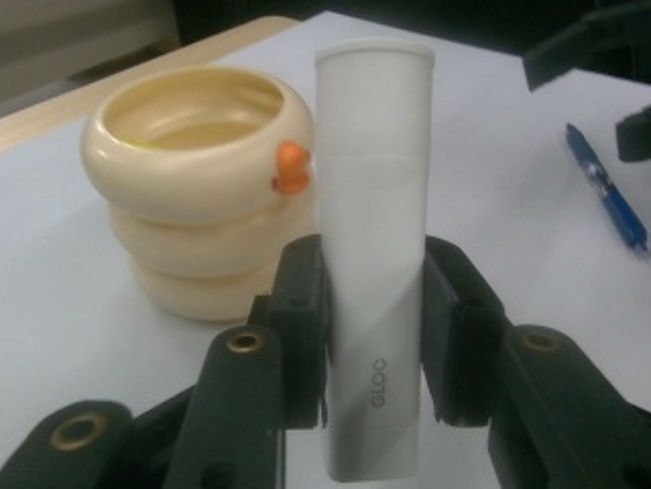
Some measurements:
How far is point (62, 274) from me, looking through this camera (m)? 0.252
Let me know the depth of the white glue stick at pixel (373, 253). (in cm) 8.7
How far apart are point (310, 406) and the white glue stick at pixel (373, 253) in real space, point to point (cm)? 3.1
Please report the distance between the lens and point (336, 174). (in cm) 8.6
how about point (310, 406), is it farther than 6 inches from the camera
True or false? false
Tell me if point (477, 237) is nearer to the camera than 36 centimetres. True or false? true
